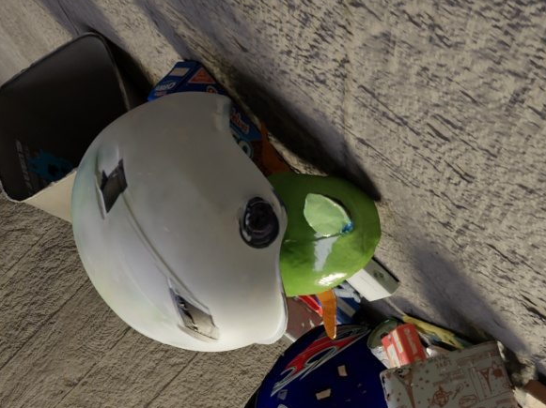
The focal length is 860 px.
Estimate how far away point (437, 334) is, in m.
1.013
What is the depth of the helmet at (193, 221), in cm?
80.9
